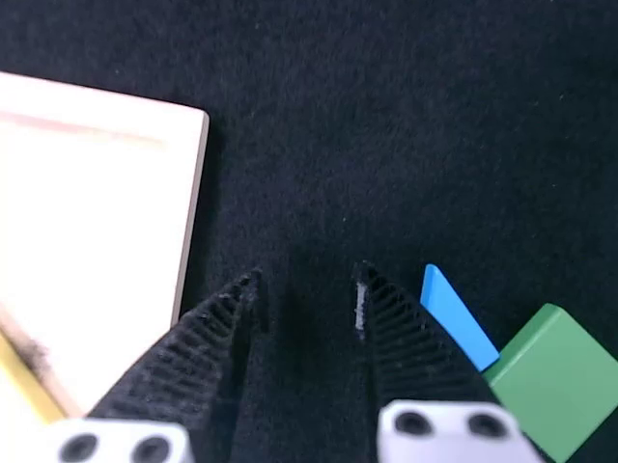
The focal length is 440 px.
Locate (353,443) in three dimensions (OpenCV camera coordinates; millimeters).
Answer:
(16, 70, 141)

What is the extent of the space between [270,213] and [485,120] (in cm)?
7.4

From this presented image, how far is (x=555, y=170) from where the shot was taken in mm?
140

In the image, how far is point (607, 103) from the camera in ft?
0.46

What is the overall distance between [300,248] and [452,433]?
7.4cm

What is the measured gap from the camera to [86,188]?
13.4 centimetres

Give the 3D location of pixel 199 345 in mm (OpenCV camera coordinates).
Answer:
(-23, 27, 99)

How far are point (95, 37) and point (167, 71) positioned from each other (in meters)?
0.03

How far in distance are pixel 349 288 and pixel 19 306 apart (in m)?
0.10

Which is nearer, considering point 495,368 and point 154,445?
point 154,445

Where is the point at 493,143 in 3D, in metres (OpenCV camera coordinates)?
(0.060, -0.026, 0.140)

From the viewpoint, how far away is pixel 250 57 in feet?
0.45

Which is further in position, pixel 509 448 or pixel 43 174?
pixel 43 174

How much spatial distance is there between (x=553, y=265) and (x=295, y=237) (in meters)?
0.08

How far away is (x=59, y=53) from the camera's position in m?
0.14

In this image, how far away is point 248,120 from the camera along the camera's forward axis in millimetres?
137

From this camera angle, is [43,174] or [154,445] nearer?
[154,445]

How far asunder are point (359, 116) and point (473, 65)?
0.129ft

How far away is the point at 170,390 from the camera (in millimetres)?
87

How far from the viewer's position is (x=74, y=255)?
13.5 cm

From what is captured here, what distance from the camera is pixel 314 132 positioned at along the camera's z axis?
138 millimetres
